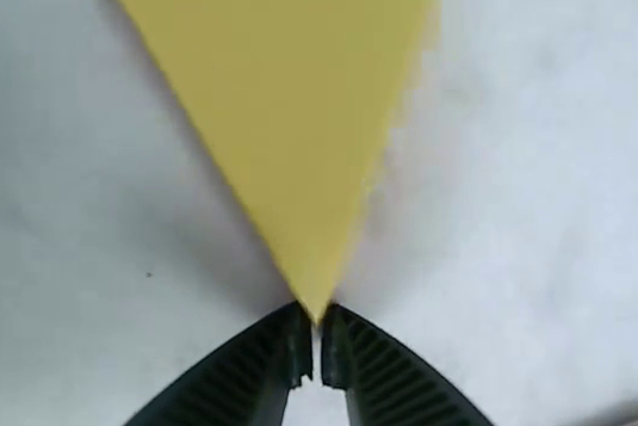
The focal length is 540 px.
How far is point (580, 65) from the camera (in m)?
0.106
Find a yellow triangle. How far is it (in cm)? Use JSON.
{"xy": [285, 56], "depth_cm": 10.5}
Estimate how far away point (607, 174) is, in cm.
11.5
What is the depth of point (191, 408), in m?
0.092
